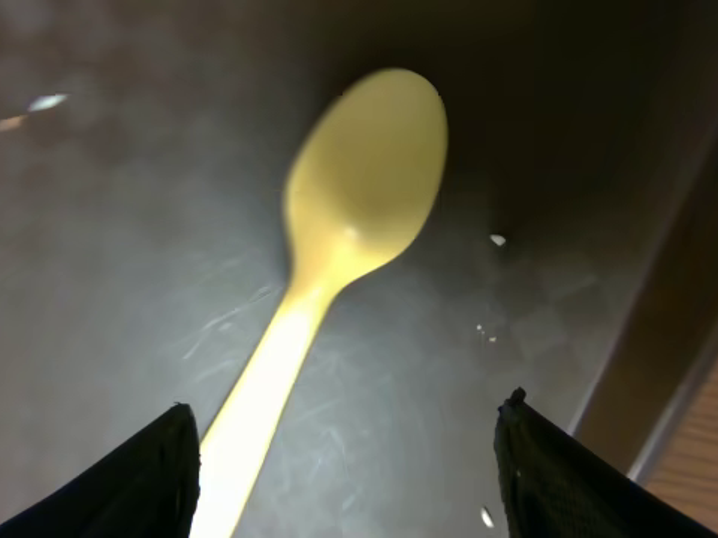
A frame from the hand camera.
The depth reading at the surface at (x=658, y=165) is 5 inches.
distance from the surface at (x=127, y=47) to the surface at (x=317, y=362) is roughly 4 inches
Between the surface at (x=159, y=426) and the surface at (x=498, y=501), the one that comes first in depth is the surface at (x=159, y=426).
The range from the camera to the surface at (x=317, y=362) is 5 inches.
